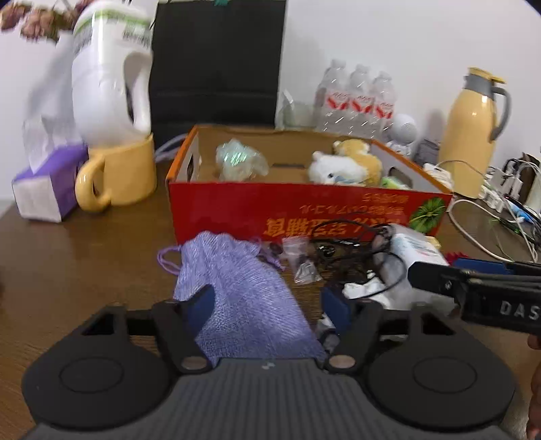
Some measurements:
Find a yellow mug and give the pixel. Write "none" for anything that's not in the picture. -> (x=118, y=176)
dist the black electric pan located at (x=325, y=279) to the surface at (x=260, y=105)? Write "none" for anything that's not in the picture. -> none
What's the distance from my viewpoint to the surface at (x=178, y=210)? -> 213 mm.
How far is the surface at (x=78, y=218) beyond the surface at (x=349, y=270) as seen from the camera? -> 46 mm.
